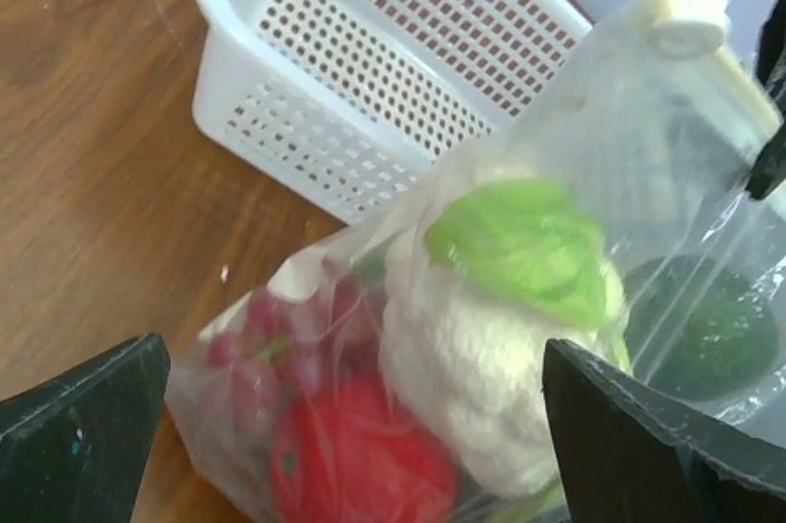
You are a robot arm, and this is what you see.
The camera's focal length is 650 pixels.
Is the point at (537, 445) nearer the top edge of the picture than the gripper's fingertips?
no
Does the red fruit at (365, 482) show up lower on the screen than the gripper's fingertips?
yes
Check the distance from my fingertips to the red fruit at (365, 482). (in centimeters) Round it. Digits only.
8
